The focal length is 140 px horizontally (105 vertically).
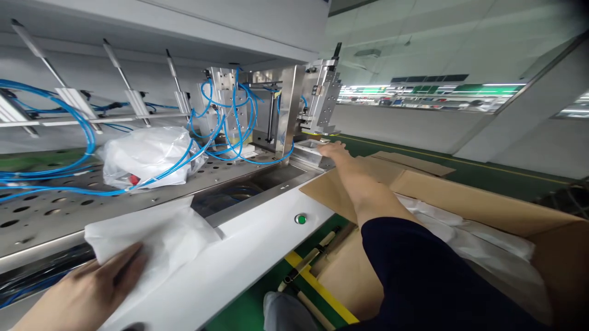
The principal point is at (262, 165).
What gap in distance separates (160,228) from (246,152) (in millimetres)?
389

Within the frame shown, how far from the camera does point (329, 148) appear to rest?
1.623 ft

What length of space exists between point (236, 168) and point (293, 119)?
0.899 feet

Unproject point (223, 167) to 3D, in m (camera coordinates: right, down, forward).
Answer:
(-0.132, 0.011, 0.495)

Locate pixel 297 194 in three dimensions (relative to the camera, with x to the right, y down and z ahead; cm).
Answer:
(10.4, 11.5, 42.2)

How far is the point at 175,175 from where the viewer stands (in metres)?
0.411

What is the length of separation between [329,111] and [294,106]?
0.184 meters

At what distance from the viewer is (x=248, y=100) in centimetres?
47.0

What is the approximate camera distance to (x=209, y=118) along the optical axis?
1.694ft

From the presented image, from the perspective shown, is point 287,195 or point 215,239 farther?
point 287,195

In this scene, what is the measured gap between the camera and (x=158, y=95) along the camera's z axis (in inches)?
26.22

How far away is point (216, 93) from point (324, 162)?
19.99 inches

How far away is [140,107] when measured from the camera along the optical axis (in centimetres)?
52.2

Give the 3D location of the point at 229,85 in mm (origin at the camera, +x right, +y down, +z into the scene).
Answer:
(-104, -337, 461)

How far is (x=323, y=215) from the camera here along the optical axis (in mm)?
433

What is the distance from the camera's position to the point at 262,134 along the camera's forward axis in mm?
884

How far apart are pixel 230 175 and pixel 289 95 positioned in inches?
13.55

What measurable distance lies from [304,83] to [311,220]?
0.563 meters

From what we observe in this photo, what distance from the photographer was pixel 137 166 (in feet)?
1.291
